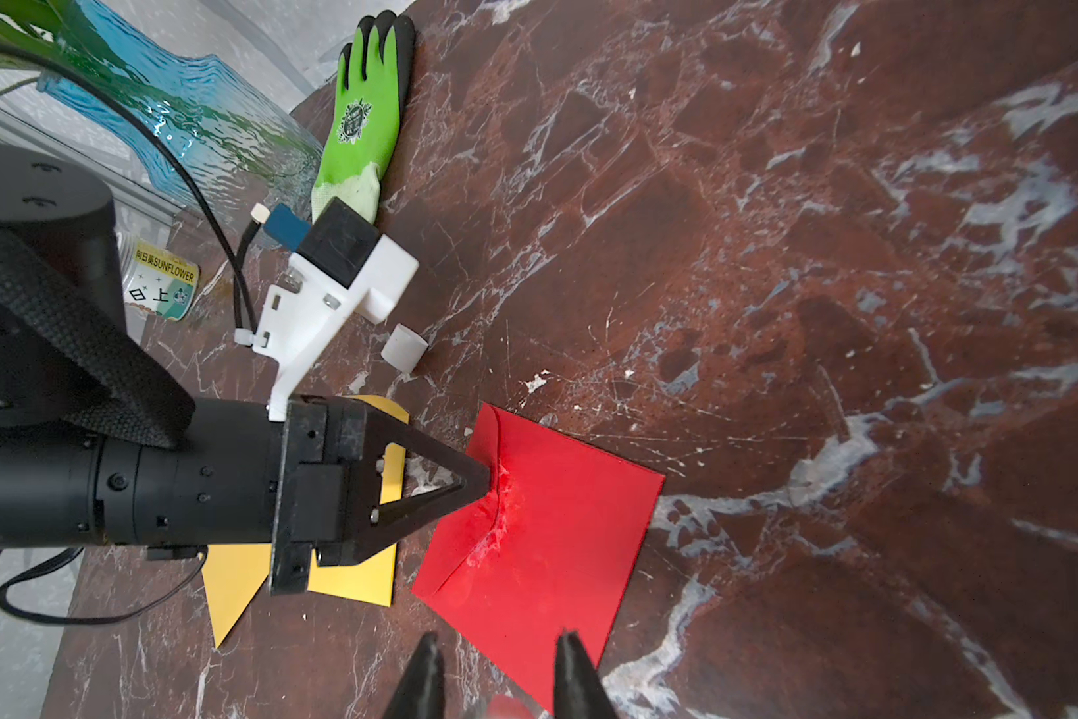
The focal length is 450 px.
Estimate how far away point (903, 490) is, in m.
0.151
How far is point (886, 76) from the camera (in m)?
0.184
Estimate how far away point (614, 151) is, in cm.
25.5
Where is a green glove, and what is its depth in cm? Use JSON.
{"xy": [372, 78], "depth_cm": 40.7}
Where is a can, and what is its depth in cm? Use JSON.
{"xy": [157, 275], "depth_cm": 56.1}
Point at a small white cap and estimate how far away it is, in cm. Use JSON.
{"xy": [403, 349], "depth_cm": 29.0}
